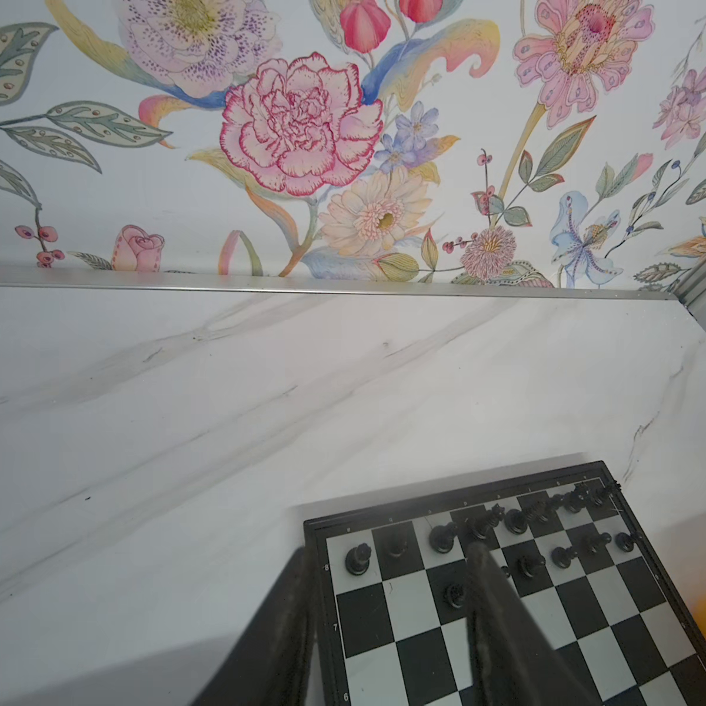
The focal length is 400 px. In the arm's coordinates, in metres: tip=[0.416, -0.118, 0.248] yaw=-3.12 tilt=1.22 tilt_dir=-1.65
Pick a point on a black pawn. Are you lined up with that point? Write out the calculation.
Black pawn: at (356, 562)
Where the gripper would land if it went straight down: (290, 674)
Offset right in the image ~ 0.033 m
Offset up in the image ~ 0.057 m
Image right, in the arm's axes = (cos(yaw), sin(yaw)) = (cos(-3.12), sin(-3.12)) = (-1.000, -0.022)
Image up, in the arm's axes = (-sin(yaw), cos(yaw)) = (0.022, -1.000)
Move = offset right * image right + offset up * image up = 0.033 * (-1.000, -0.022) + 0.057 * (0.022, -1.000) = (-0.032, -0.058) m
Goal = tip + move = (0.416, -0.118) + (-0.032, -0.058) = (0.384, -0.176) m
Length of the move = sqrt((-0.032)**2 + (-0.058)**2) = 0.066 m
Lined up (within 0.02 m)? 0.066 >= 0.02, so no
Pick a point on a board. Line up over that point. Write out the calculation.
Board: at (611, 616)
Where the gripper would land if it went straight down: (290, 674)
Offset right in the image ~ 0.252 m
Offset up in the image ~ 0.037 m
Image right, in the arm's axes = (cos(yaw), sin(yaw)) = (cos(-3.12), sin(-3.12)) = (-1.000, -0.022)
Image up, in the arm's axes = (-sin(yaw), cos(yaw)) = (0.022, -1.000)
Move = offset right * image right + offset up * image up = 0.252 * (-1.000, -0.022) + 0.037 * (0.022, -1.000) = (-0.251, -0.043) m
Goal = tip + move = (0.416, -0.118) + (-0.251, -0.043) = (0.165, -0.161) m
Length of the move = sqrt((-0.251)**2 + (-0.043)**2) = 0.255 m
Lined up already (within 0.02 m)? 0.255 >= 0.02, so no
